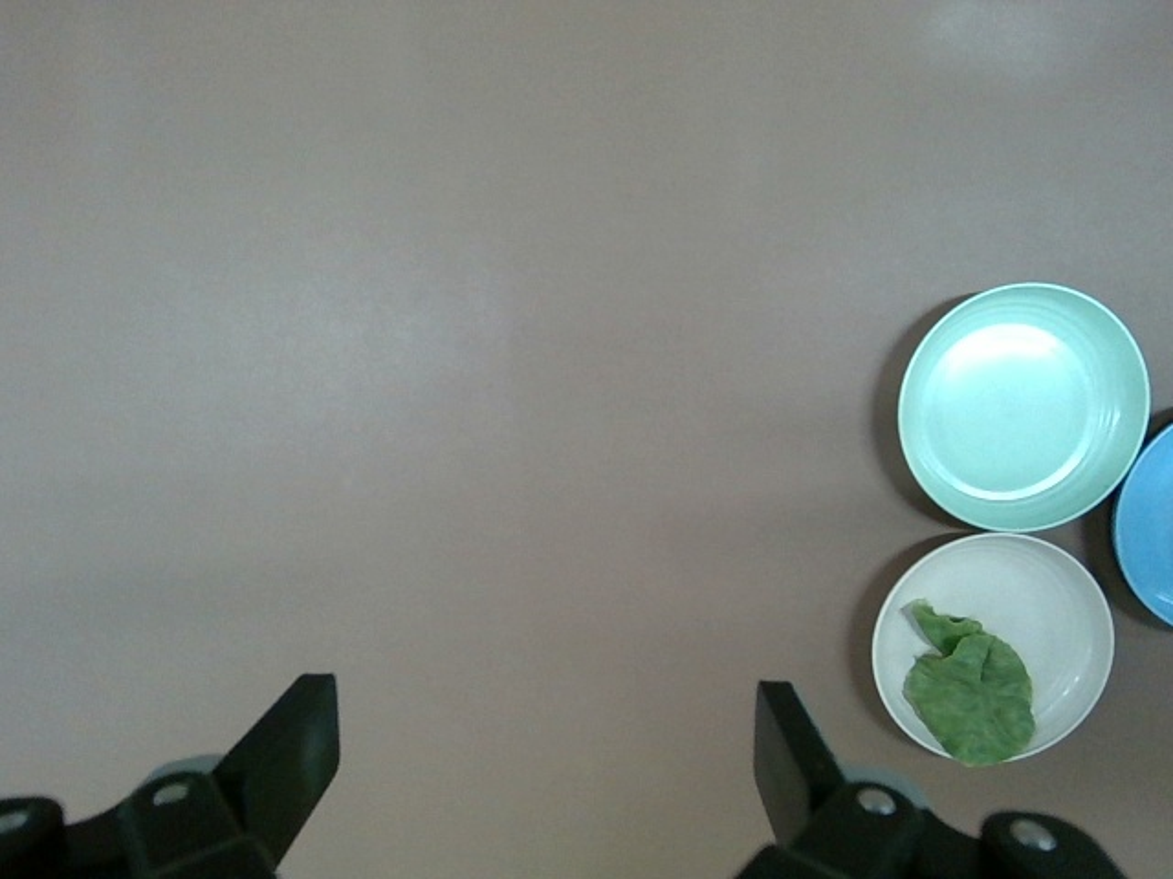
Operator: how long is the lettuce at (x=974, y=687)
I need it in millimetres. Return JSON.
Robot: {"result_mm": 154}
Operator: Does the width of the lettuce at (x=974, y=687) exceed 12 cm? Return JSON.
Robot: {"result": false}
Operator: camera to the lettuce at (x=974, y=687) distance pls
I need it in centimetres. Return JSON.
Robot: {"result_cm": 58.9}
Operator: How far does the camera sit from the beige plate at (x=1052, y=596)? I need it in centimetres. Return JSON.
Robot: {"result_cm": 59.1}
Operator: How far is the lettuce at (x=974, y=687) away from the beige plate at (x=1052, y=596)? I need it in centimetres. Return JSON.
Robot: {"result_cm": 10.2}
